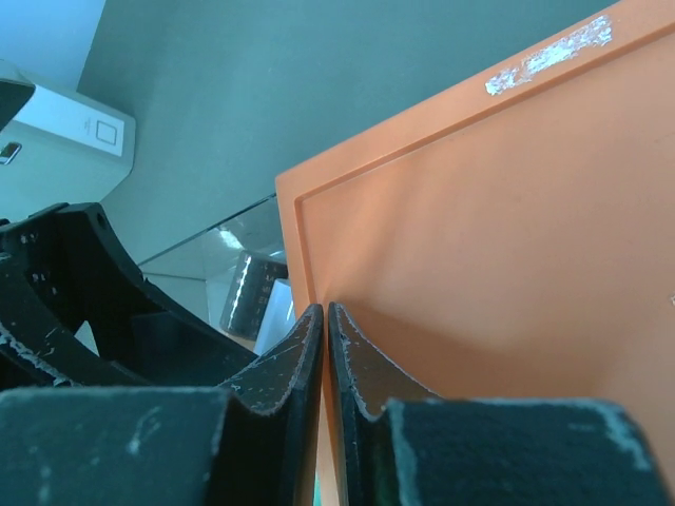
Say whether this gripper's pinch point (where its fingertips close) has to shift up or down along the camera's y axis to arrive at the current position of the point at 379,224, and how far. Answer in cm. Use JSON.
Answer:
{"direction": "up", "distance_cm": 3.2}

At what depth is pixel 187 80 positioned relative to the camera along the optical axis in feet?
1.463

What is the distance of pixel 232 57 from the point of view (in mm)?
410

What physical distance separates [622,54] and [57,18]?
67.2 cm

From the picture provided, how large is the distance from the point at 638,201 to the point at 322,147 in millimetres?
256

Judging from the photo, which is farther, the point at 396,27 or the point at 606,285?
the point at 396,27

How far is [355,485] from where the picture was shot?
0.209 feet

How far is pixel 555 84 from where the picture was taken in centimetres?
12.6

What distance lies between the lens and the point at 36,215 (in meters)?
0.156

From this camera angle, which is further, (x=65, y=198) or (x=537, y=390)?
(x=65, y=198)

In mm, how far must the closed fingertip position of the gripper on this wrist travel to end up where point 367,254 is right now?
26

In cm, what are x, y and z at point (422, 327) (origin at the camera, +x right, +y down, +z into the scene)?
(2.9, 2.4, 14.0)

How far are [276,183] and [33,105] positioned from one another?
14.96 inches

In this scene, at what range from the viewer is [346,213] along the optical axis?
161mm

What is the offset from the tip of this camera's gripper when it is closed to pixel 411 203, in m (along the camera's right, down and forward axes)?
(0.030, -0.039, -0.002)

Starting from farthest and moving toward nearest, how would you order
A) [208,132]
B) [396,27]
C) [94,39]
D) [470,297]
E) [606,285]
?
[94,39] → [208,132] → [396,27] → [470,297] → [606,285]

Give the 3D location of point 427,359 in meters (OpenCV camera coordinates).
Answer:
(0.030, 0.034, 0.136)

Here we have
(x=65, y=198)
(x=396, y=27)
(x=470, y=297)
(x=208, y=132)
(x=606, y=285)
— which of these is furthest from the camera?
(x=65, y=198)

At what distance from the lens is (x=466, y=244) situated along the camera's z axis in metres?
0.136

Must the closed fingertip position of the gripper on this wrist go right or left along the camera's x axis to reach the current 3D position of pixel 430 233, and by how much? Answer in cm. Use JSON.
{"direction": "right", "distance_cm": 3.6}

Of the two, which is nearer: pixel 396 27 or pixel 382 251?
pixel 382 251

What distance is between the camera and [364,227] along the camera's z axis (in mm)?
156

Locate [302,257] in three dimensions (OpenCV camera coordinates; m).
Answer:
(-0.014, 0.000, 0.167)

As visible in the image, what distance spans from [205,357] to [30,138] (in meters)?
0.369

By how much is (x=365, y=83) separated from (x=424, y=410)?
324 mm

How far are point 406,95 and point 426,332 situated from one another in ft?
0.713

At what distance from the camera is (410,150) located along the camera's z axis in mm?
149
